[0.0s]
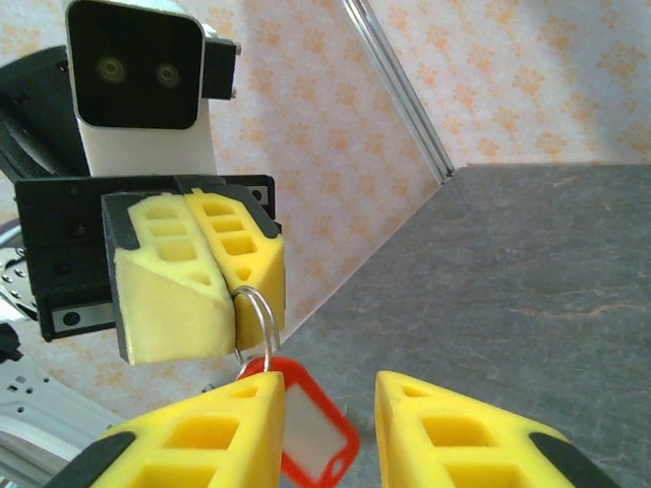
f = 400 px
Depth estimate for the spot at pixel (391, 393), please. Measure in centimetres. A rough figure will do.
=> around 8 centimeters
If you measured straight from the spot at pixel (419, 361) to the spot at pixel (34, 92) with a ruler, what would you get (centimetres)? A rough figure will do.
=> around 51 centimeters
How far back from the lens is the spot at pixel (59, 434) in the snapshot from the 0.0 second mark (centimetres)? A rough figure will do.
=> around 41 centimeters
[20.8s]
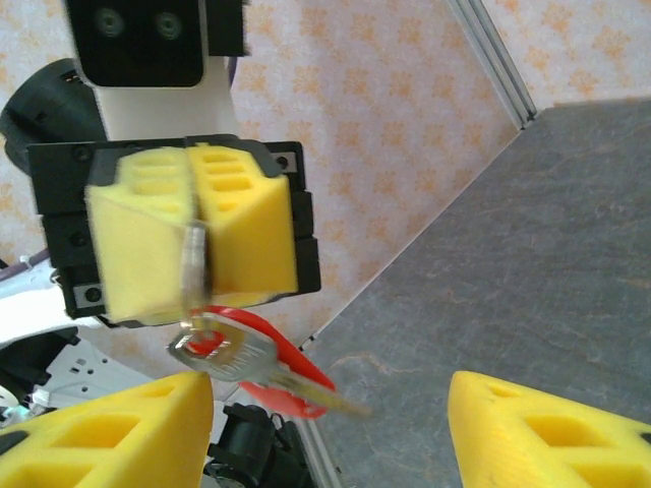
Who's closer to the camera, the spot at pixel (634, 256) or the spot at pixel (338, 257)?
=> the spot at pixel (634, 256)
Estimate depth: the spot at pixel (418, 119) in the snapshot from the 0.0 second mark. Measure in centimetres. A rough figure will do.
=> around 91 centimeters
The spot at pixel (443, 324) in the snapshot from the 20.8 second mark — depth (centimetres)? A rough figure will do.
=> around 56 centimeters
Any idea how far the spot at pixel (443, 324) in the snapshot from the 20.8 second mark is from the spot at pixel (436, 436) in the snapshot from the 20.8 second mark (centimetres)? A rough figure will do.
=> around 16 centimeters
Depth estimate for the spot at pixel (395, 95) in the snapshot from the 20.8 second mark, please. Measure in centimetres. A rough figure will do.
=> around 76 centimeters
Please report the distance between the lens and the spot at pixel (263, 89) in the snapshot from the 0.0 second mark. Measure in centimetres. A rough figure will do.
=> around 77 centimeters
